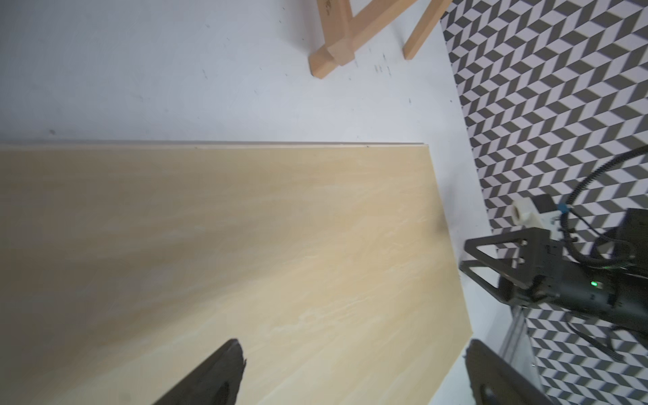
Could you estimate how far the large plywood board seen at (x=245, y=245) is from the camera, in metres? About 0.17 metres.
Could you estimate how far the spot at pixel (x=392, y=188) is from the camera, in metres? About 0.31 metres.
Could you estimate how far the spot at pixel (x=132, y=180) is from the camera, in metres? About 0.13 metres.
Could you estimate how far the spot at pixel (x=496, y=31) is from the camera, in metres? About 0.49 metres.
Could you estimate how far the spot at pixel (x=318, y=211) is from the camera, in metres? About 0.22 metres.
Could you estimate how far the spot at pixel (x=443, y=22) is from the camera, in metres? About 0.55 metres.
